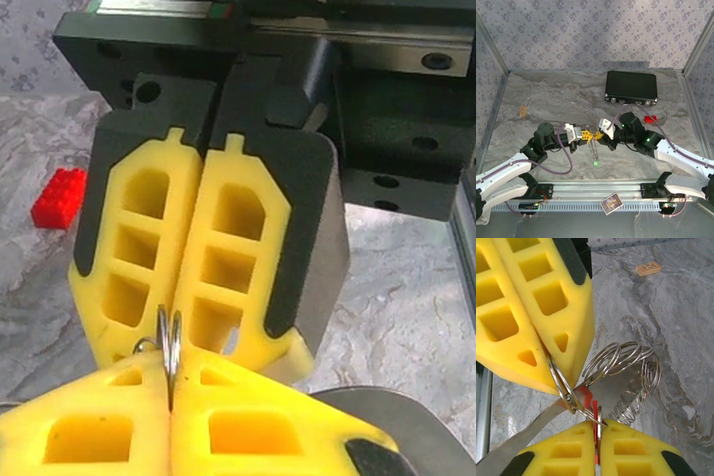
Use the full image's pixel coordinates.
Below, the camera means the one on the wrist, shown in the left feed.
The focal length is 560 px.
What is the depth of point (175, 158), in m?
0.119
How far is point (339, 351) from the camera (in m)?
0.351
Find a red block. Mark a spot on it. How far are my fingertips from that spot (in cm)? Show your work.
Where the fingertips would meet: pixel (166, 384), depth ~ 9.3 cm
Red block: pixel (60, 197), depth ~ 49.4 cm
Forward = object depth - fingertip depth = 49.4 - 9.3 = 40.1 cm
Right of the fingertips ~ -8.8 cm
Down from the fingertips ~ -1.4 cm
Distance = sqrt(forward**2 + right**2 + down**2) = sqrt(40.1**2 + (-8.8)**2 + (-1.4)**2) = 41.1 cm
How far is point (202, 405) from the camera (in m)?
0.071
